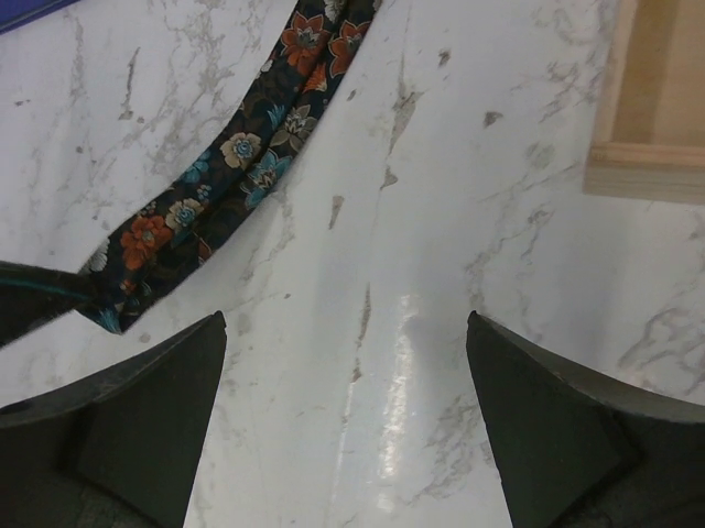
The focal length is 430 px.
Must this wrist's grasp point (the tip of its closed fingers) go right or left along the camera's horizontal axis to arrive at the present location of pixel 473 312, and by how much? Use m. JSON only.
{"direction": "right", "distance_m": 0.044}

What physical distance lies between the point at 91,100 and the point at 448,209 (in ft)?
1.12

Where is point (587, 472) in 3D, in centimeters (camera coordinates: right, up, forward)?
(4.2, -3.6, 7.5)

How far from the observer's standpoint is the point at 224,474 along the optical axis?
0.27m

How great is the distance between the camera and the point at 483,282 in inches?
8.31

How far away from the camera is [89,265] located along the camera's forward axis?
22.7 cm

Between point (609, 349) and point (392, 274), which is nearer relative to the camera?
point (609, 349)

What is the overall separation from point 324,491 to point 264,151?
199mm

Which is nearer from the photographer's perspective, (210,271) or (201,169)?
(201,169)

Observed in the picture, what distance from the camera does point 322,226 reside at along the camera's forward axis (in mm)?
256

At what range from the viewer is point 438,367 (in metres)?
0.22

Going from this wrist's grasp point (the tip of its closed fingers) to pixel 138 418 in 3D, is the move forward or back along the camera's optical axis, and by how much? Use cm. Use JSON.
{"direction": "back", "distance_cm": 6.1}

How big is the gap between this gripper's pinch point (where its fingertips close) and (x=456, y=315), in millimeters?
86

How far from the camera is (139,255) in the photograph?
8.87 inches

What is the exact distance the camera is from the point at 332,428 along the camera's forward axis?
0.782 feet

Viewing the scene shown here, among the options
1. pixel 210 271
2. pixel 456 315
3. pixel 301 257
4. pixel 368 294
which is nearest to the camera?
pixel 456 315

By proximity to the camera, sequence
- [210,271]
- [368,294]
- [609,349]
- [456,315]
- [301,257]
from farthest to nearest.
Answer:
[210,271], [301,257], [368,294], [456,315], [609,349]

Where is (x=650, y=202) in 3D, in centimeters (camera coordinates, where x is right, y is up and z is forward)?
(12.9, 2.7, 18.3)

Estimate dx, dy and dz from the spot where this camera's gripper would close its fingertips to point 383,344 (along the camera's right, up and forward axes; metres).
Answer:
(0.020, -0.022, 0.081)

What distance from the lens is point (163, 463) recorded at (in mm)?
100

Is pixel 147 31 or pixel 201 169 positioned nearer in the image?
pixel 201 169

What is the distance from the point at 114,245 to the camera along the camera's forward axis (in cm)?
22.6

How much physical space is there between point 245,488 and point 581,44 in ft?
0.99

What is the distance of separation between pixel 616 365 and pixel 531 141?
4.31 inches

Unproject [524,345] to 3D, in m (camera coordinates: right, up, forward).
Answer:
(0.045, -0.021, 0.111)

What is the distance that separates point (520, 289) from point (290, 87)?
178mm

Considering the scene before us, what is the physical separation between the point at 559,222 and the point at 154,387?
0.592ft
